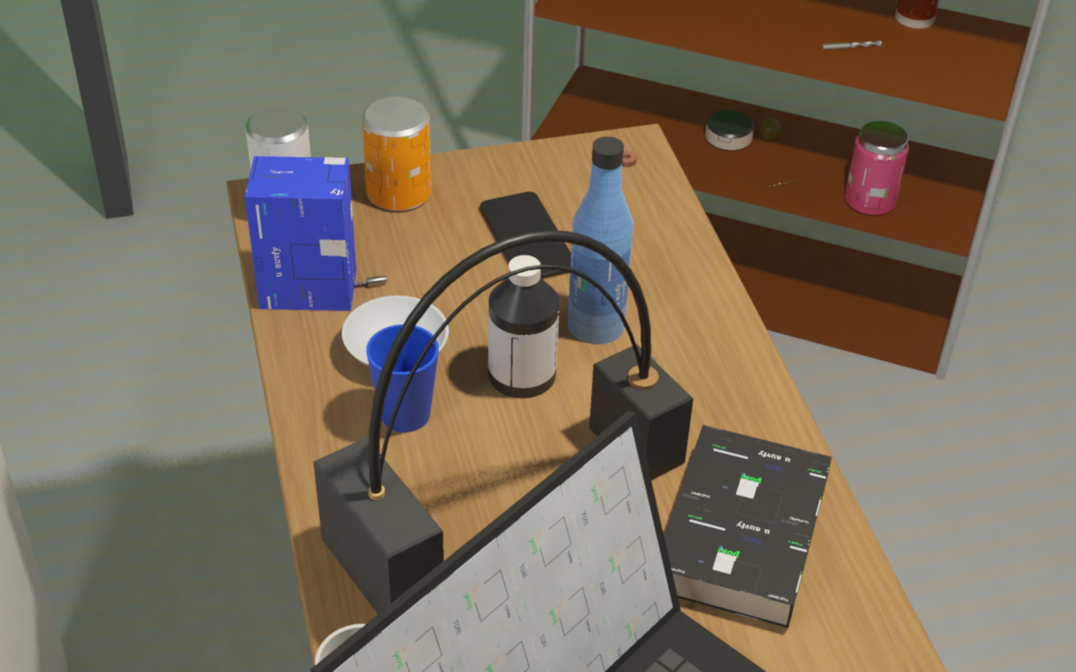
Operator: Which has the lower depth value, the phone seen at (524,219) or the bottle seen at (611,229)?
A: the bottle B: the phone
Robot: A
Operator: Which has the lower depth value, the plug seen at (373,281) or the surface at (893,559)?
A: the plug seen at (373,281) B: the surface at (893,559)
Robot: A
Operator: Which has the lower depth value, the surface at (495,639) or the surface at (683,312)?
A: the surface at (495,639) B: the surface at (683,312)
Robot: A
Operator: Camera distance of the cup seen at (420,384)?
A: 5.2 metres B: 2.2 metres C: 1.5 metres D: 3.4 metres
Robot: C
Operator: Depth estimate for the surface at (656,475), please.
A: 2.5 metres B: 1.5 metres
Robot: B
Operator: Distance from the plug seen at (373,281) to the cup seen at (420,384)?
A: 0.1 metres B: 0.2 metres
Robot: B
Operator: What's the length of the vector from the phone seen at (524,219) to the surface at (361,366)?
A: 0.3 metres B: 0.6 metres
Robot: A
